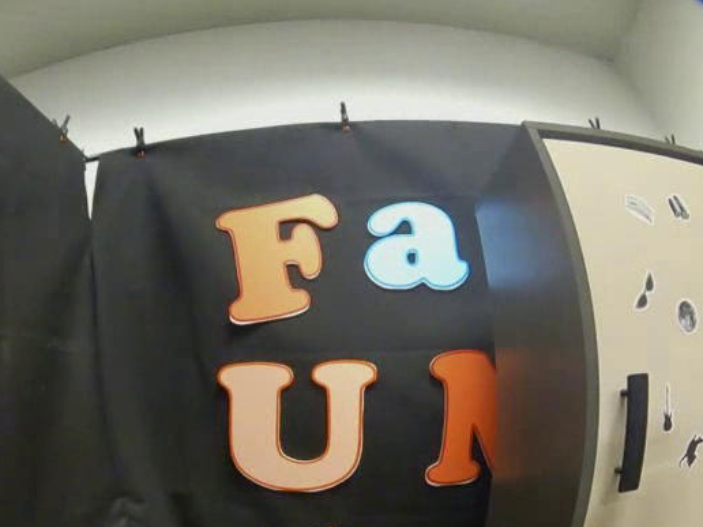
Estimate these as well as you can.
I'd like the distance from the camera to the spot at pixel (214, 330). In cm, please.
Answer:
about 94.0 cm
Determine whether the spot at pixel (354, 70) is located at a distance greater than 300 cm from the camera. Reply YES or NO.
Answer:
NO
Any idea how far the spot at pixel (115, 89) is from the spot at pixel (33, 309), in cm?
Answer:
about 154.9 cm
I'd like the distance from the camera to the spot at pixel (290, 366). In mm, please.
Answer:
about 909 mm
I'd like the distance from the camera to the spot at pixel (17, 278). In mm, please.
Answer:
about 602 mm
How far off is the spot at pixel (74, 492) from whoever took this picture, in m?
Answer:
about 0.589 m
